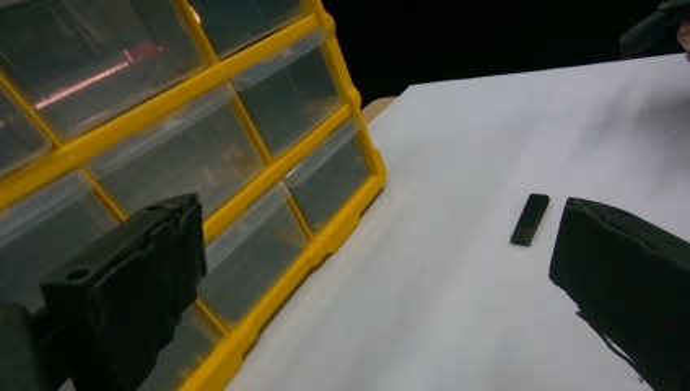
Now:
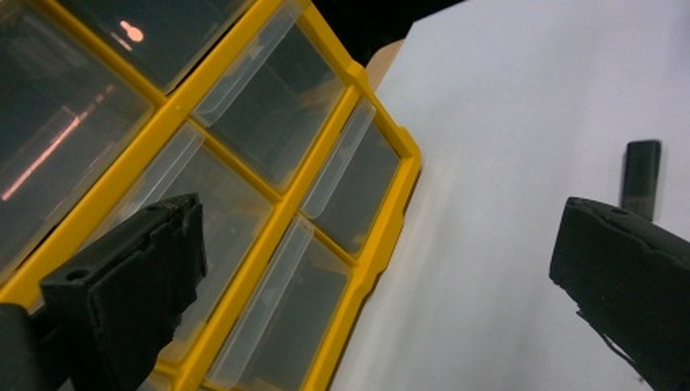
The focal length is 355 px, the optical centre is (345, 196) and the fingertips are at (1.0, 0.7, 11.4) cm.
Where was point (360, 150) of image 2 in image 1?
[340, 152]
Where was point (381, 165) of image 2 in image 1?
[353, 174]
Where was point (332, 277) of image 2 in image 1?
[290, 246]
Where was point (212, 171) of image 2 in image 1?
[230, 124]
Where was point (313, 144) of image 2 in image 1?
[306, 134]
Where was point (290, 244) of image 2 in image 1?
[268, 200]
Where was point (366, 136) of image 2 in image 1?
[348, 143]
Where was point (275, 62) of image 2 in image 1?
[297, 67]
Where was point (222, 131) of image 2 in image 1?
[247, 98]
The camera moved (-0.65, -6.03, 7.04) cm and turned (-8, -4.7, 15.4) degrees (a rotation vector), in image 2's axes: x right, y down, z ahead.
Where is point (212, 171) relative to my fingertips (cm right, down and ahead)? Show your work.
Same point in image 1: (230, 124)
Lens distortion: small
Without the rotation = (230, 124) rotated by (8, 4.7, -15.4) degrees = (236, 104)
Disparity in y = 104 - 171 = -67 px
Pixels from centre = 104 - 196 = -92 px
Depth = (focal length * move down - pixels from centre * move ahead) / disparity = (355 * (-6.03) - (-92) * 7.04) / (-67) = (-2140.65 - (-647.68)) / (-67) = -1492.97 / (-67) = 22.3 cm
Right of the camera = (x - centre x) * depth / focal length = (212 - 345) * 22.3 / 355 = -8.4 cm
Down from the camera = (y - centre y) * depth / focal length = (171 - 196) * 22.3 / 355 = -1.6 cm
Offset = (right, down, depth) - fingertips = (-8.4, -1.6, 22.3) - (1.0, 0.7, 11.4) = (-9.4, -2.3, 10.9) cm
Between the fingers? no
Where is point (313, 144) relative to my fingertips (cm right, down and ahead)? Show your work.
Same point in image 1: (306, 134)
Lens distortion: small
Without the rotation = (306, 134) rotated by (8, 4.7, -15.4) degrees = (312, 92)
Disparity in y = 92 - 144 = -52 px
Pixels from centre = 92 - 196 = -104 px
Depth = (focal length * move down - pixels from centre * move ahead) / disparity = (355 * (-6.03) - (-104) * 7.04) / (-52) = (-2140.65 - (-732.16)) / (-52) = -1408.49 / (-52) = 27.1 cm
Right of the camera = (x - centre x) * depth / focal length = (313 - 345) * 27.1 / 355 = -2.4 cm
Down from the camera = (y - centre y) * depth / focal length = (144 - 196) * 27.1 / 355 = -4.0 cm
Offset = (right, down, depth) - fingertips = (-2.4, -4.0, 27.1) - (1.0, 0.7, 11.4) = (-3.4, -4.7, 15.7) cm
Between the fingers? no
